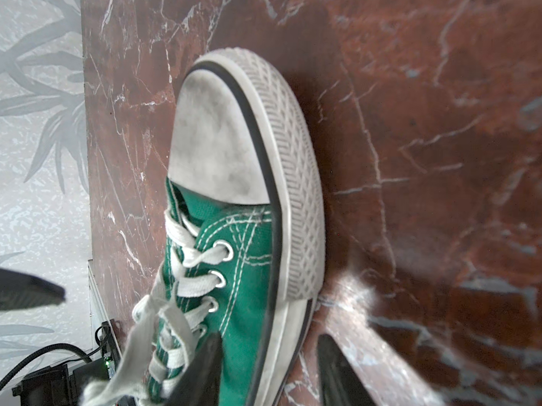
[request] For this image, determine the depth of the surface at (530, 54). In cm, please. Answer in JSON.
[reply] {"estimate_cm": 6.4}
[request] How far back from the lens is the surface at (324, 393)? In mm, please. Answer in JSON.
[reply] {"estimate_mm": 85}
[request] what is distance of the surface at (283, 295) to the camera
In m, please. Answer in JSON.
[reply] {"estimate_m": 0.104}
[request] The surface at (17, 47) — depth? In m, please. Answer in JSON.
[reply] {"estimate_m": 0.480}
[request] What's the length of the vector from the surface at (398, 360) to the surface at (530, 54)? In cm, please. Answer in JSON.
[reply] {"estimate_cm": 9.5}
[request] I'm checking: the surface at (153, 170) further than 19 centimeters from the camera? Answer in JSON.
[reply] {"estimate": true}
